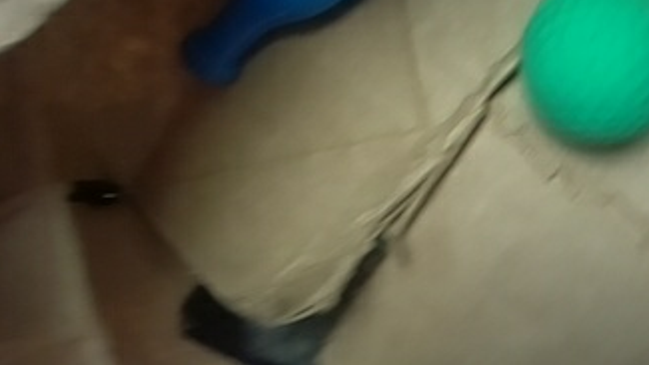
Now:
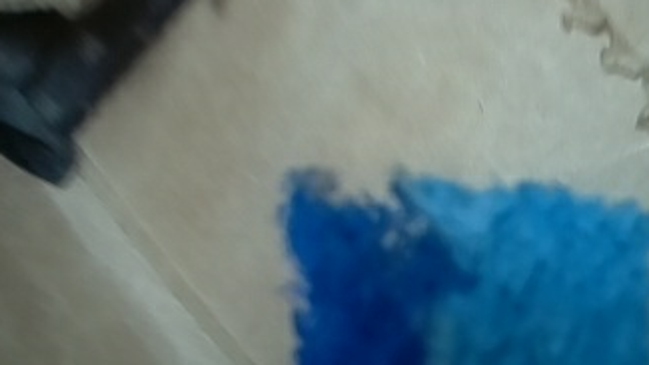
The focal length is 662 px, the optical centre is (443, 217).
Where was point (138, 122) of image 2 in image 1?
[362, 344]
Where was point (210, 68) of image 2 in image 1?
[406, 303]
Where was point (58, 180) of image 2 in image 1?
out of view
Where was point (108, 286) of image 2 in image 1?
out of view
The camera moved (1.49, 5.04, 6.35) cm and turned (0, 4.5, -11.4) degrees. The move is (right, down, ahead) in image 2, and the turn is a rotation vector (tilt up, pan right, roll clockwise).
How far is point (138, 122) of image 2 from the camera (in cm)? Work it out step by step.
In image 1: (362, 344)
Lens distortion: small
Without the rotation = (362, 344) rotated by (0, -4.5, 11.4) degrees = (285, 322)
Shift in y = 322 − 122 = 200 px
Pixels from centre = 322 − 217 = 105 px
Depth = (focal length × move down − pixels from centre × move ahead) ÷ shift = (662 × 5.04 − 105 × 6.35) ÷ 200 = (3336.48 − 666.75) ÷ 200 = 2669.73 ÷ 200 = 13.3 cm
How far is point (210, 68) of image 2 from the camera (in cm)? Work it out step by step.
In image 1: (406, 303)
Lens distortion: small
Without the rotation = (406, 303) rotated by (0, -4.5, 11.4) degrees = (337, 289)
Shift in y = 289 − 68 = 221 px
Pixels from centre = 289 − 217 = 72 px
Depth = (focal length × move down − pixels from centre × move ahead) ÷ shift = (662 × 5.04 − 72 × 6.35) ÷ 221 = (3336.48 − 457.2) ÷ 221 = 2879.28 ÷ 221 = 13.0 cm
